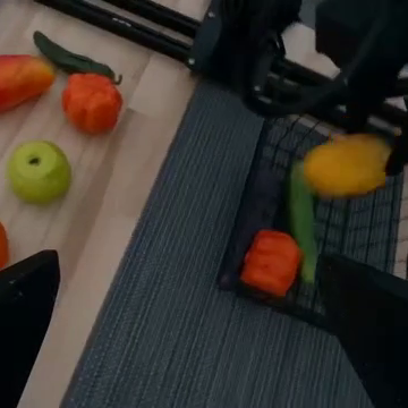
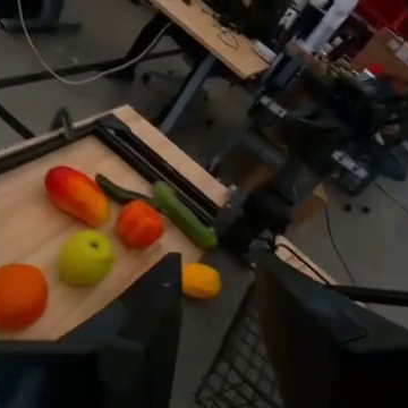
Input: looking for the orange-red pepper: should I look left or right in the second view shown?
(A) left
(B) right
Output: A
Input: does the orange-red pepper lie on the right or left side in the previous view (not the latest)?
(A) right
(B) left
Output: A
